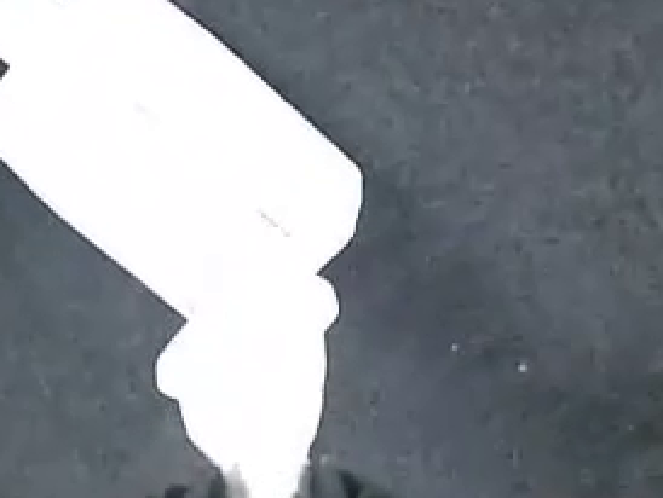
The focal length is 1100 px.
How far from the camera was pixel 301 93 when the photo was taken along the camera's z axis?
0.164m

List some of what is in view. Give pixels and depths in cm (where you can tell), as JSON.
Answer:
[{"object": "white two-prong plug", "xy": [252, 375]}, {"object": "white outlet socket", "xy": [173, 131], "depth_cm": 14.3}]

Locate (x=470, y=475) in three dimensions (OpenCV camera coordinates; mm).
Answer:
(24, 40, 190)

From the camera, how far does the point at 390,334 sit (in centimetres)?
18.0

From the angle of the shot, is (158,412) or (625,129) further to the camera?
(158,412)

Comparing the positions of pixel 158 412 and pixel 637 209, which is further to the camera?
pixel 158 412

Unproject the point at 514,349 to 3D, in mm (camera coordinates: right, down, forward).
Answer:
(30, 16, 179)

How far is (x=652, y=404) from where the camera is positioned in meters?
0.182

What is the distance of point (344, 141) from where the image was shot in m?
0.167

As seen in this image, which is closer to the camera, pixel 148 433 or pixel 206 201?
pixel 206 201

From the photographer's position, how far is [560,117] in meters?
0.163

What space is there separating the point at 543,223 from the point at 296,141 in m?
0.043

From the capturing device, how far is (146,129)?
142 mm

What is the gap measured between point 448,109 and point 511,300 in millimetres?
33

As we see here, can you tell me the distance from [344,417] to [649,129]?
68 mm

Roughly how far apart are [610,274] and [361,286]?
0.039 meters

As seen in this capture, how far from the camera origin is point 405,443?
7.42 inches

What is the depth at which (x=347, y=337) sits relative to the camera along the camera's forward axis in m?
0.181
